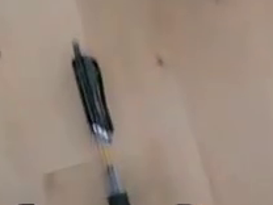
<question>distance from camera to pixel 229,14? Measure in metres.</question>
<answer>About 0.272 m.</answer>
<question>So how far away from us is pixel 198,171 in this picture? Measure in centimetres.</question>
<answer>Pixel 198,171 sits about 25.1 cm away.</answer>
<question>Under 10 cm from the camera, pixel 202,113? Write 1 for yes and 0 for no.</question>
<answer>0</answer>
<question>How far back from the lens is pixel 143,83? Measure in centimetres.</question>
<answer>About 26.2 cm.</answer>
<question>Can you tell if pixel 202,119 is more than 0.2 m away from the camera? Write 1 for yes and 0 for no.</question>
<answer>1</answer>
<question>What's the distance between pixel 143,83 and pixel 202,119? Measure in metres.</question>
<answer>0.040 m or so.</answer>
